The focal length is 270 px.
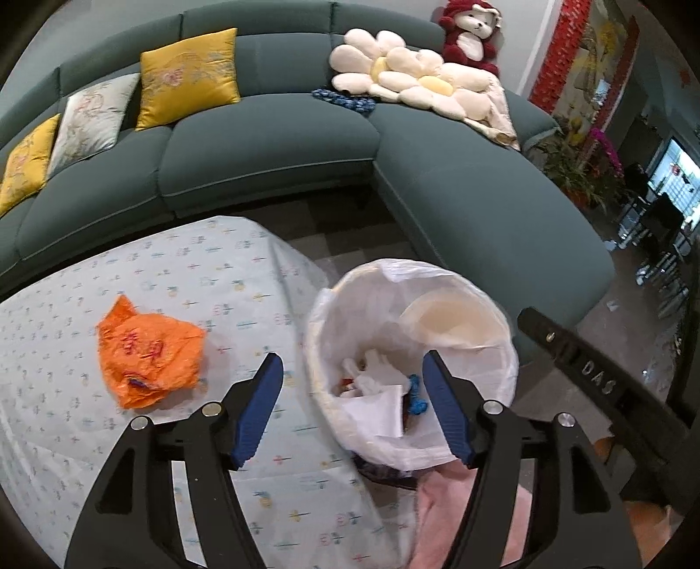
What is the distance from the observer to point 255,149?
65.3 cm

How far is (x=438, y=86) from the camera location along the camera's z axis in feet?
3.075

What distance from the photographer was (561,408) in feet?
2.339

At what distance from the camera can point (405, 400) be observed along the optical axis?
0.434 meters

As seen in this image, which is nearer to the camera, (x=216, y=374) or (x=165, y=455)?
(x=165, y=455)

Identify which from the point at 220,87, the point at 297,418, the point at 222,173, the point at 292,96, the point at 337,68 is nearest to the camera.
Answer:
the point at 297,418

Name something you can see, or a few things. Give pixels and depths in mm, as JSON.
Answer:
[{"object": "white liner", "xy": [502, 350], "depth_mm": 299}, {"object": "dark green corner sofa", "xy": [262, 145], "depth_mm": 659}, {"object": "crumpled orange plastic bag", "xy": [148, 355], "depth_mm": 217}, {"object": "paper cup", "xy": [455, 324], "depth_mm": 377}, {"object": "table", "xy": [131, 285], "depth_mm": 293}]

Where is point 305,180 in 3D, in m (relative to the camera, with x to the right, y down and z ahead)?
(-0.141, -0.322, 0.786)

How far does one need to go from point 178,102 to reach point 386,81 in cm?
85.8

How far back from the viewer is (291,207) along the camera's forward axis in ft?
3.457

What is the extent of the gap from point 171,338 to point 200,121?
81.3 cm

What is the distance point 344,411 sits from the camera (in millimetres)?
227

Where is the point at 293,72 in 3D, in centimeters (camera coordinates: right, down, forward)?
(-24.8, -91.7, 87.9)

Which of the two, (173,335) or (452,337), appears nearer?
(173,335)

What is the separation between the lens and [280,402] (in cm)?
24.9

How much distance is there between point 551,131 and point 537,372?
45.31 inches

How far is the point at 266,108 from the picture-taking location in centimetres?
74.3

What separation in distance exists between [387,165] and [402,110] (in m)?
0.357
